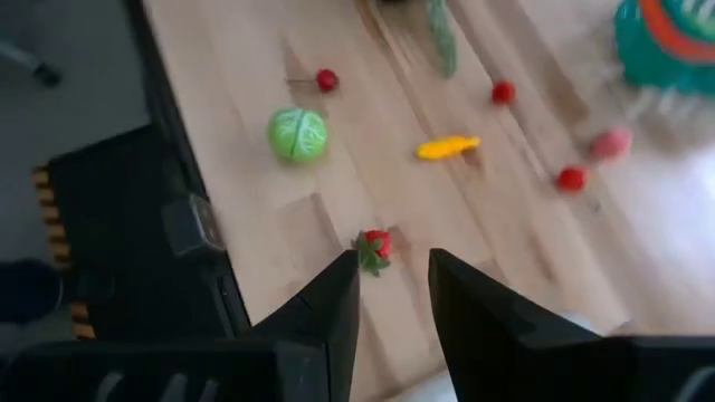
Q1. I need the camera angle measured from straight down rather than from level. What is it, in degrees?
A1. 17 deg.

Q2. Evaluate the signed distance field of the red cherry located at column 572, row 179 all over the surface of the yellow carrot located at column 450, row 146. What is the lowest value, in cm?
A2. 8.3 cm.

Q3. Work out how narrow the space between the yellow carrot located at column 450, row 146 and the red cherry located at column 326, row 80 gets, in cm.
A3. 10.4 cm.

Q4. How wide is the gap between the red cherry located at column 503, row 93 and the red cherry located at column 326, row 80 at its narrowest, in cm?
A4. 15.9 cm.

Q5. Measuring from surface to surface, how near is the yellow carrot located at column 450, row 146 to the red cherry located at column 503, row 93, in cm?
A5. 5.0 cm.

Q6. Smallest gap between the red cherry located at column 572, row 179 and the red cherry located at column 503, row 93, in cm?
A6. 8.8 cm.

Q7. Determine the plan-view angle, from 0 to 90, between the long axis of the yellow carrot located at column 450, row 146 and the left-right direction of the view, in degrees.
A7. 19 deg.

